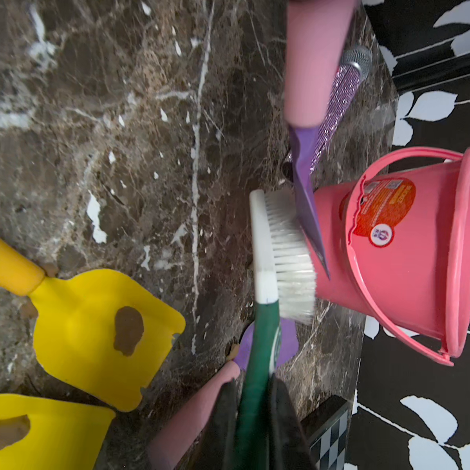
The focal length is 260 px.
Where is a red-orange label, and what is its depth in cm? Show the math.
Pixel: (386, 203)
Edge pixels: (365, 236), (398, 178)
Size in pixels = sqrt((398 - 365)^2 + (236 - 178)^2) = 67 px
Physical size: about 7.2 cm
Distance from the camera = focal length * physical size / size in pixels = 260 * 7.2 / 67 = 27.9 cm
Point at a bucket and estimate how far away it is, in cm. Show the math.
Pixel: (399, 222)
Edge pixels: (395, 337), (398, 150)
Size in pixels = sqrt((398 - 395)^2 + (337 - 150)^2) = 187 px
Physical size: about 20.0 cm
Distance from the camera = focal length * physical size / size in pixels = 260 * 20.0 / 187 = 27.8 cm
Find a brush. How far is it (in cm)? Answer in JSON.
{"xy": [284, 268], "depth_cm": 12.1}
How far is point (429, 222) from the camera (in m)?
0.243
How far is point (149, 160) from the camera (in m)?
0.205
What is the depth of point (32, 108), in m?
0.153
